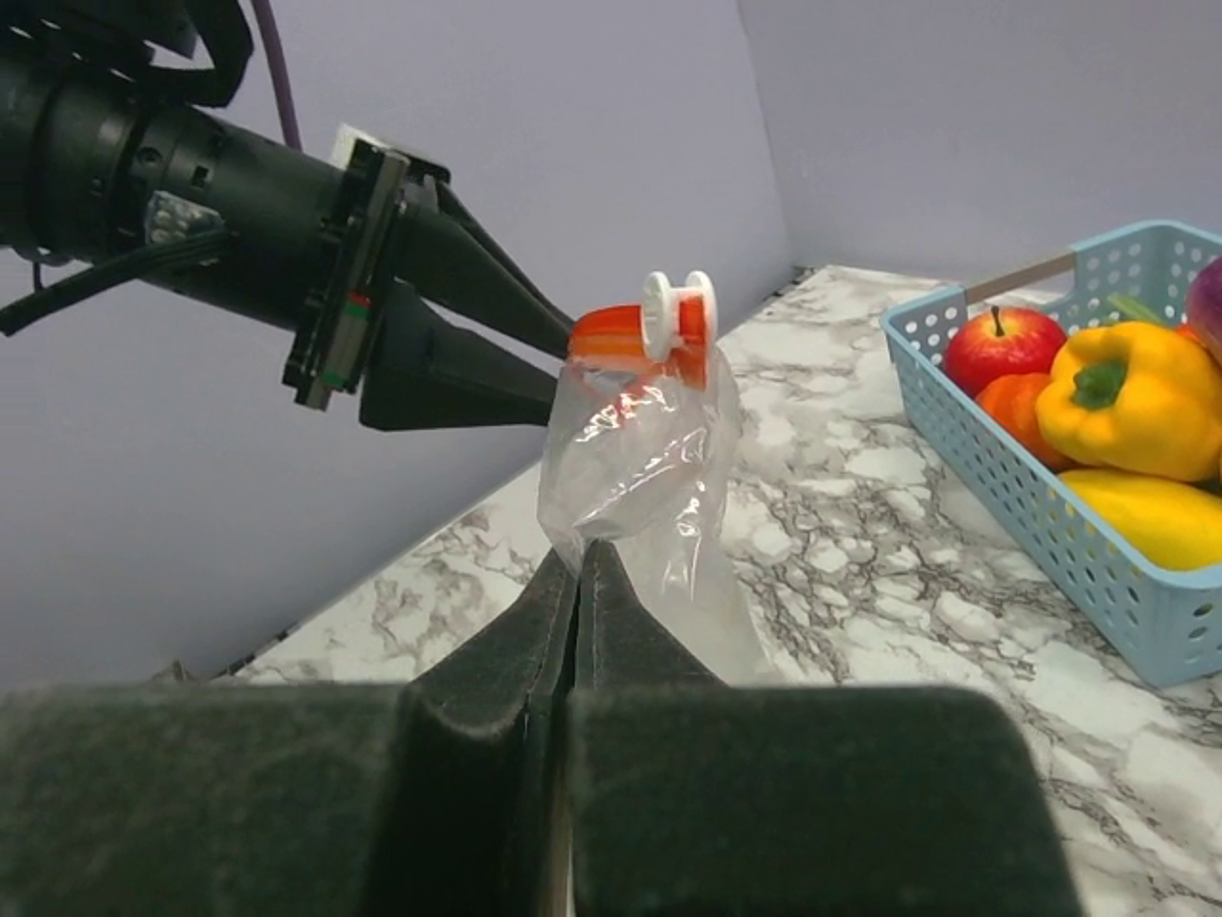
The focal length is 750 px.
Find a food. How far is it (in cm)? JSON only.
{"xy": [1131, 402], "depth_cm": 33.6}
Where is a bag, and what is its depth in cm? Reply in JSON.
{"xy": [659, 453], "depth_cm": 13.7}
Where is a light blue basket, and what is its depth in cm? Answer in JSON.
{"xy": [1159, 616], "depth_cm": 31.1}
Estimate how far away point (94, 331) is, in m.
0.510
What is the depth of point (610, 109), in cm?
68.3
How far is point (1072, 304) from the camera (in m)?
0.534
